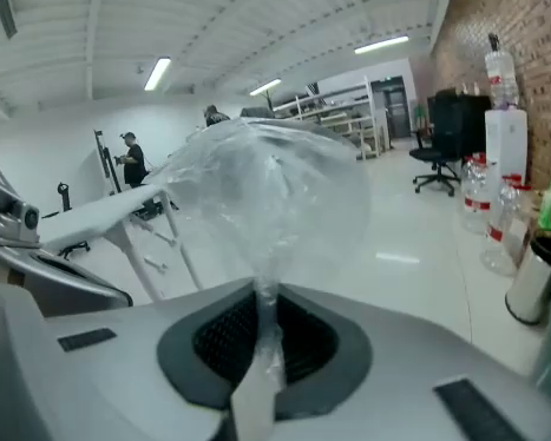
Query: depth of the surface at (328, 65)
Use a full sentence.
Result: Along the camera's viewing axis, the surface at (328, 65) is 329.9 cm out.
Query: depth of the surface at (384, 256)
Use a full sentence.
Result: Along the camera's viewing axis, the surface at (384, 256) is 104.7 cm out.
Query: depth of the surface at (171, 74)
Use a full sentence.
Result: Along the camera's viewing axis, the surface at (171, 74) is 251.8 cm out.
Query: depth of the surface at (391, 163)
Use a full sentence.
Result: Along the camera's viewing axis, the surface at (391, 163) is 300.9 cm out.
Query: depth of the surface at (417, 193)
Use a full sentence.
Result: Along the camera's viewing axis, the surface at (417, 193) is 166.2 cm out.
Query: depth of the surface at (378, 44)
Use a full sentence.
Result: Along the camera's viewing axis, the surface at (378, 44) is 207.0 cm out.
